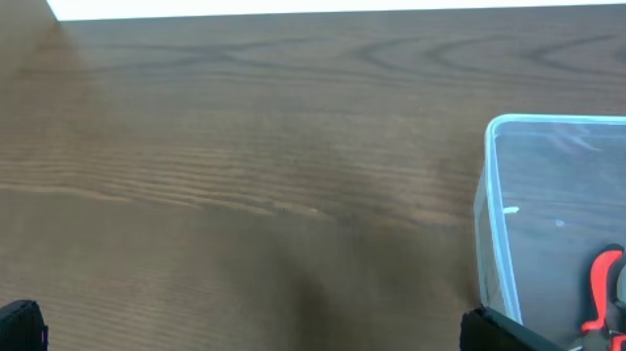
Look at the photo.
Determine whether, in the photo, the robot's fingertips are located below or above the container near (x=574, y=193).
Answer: below
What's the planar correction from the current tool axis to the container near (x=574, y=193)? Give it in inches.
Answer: 11.3 in to the right and 4.3 in down
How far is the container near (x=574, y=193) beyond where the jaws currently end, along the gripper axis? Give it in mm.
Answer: 265 mm
